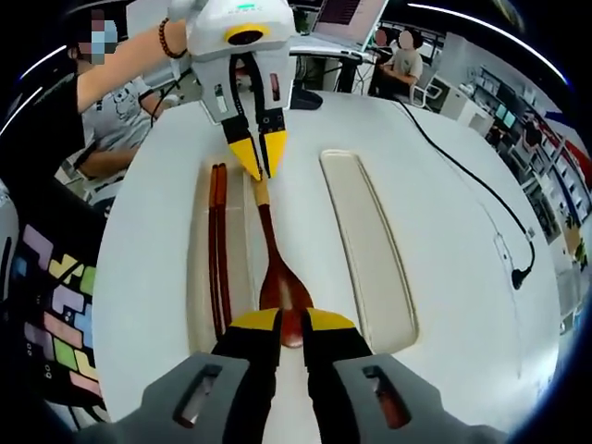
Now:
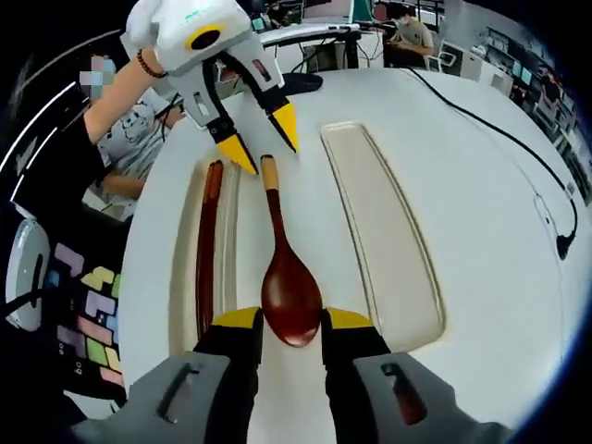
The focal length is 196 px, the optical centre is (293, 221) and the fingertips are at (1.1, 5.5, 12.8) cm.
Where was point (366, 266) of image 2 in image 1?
[359, 283]
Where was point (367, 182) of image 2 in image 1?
[359, 210]
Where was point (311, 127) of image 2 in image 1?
[309, 146]
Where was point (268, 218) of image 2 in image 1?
[261, 231]
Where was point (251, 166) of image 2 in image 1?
[258, 175]
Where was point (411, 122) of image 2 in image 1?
[398, 159]
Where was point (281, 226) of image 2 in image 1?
[273, 240]
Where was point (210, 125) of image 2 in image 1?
[225, 122]
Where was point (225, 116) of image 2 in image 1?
[242, 116]
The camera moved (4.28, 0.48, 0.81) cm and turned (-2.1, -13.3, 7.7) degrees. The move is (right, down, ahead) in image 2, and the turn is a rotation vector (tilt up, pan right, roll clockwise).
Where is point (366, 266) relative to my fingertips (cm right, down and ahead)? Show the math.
In image 1: (359, 283)
Lens distortion: small
Without the rotation = (359, 283) rotated by (2.1, 13.3, -7.7) degrees = (422, 268)
Shift in x = 422 - 366 = 56 px
Pixels from centre = 422 - 293 = 129 px
Depth = (focal length × move right - pixels from centre × move ahead) / shift = (196 × 4.28 - 129 × 0.81) / 56 = (838.88 - 104.49) / 56 = 734.39 / 56 = 13.1 cm
Right of the camera ≈ 5.2 cm
Down from the camera ≈ 3.2 cm
Offset = (right, down, depth) - fingertips = (5.2, 3.2, 13.1) - (1.1, 5.5, 12.8) = (4.1, -2.3, 0.3) cm
Between the fingers? no
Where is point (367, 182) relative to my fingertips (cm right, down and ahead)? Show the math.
In image 1: (359, 210)
Lens distortion: small
Without the rotation = (359, 210) rotated by (2.1, 13.3, -7.7) degrees = (412, 188)
Shift in x = 412 - 367 = 45 px
Pixels from centre = 412 - 293 = 119 px
Depth = (focal length × move right - pixels from centre × move ahead) / shift = (196 × 4.28 - 119 × 0.81) / 45 = (838.88 - 96.39) / 45 = 742.49 / 45 = 16.5 cm
Right of the camera ≈ 6.6 cm
Down from the camera ≈ -3.5 cm
Offset = (right, down, depth) - fingertips = (6.6, -3.5, 16.5) - (1.1, 5.5, 12.8) = (5.5, -9.0, 3.7) cm
Between the fingers? no
